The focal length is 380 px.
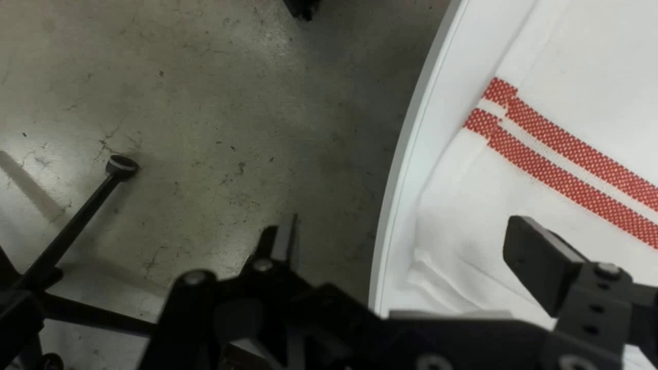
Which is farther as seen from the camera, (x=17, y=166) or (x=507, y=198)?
(x=17, y=166)

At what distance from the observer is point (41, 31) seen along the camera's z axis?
2.856ft

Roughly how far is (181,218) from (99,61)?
1.346 feet

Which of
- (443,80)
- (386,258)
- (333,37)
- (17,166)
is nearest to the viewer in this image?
(443,80)

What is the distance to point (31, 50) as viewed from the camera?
880mm

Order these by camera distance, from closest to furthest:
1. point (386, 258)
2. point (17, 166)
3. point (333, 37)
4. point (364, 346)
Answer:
point (364, 346), point (386, 258), point (333, 37), point (17, 166)

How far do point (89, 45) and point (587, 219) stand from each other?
1033 millimetres

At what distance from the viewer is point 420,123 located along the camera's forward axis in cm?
16.8

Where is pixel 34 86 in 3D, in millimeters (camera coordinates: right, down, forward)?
(-703, -236, 898)

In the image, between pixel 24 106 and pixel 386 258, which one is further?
pixel 24 106

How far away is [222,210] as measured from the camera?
93.2cm

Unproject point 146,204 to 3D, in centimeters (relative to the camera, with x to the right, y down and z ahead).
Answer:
(-45.7, 4.8, 94.0)

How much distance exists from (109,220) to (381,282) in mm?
960

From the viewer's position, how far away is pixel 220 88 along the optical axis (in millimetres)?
882

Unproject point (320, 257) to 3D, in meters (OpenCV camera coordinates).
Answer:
(-0.026, 0.180, 0.946)

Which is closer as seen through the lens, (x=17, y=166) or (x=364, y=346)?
(x=364, y=346)

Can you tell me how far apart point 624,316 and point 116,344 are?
47.23 inches

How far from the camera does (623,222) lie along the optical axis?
0.171m

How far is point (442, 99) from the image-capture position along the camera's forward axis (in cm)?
16.5

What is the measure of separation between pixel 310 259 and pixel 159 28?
0.648 meters

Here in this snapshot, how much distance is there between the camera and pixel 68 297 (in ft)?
3.262

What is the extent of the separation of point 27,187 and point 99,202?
0.914ft

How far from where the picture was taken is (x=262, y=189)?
3.010 ft
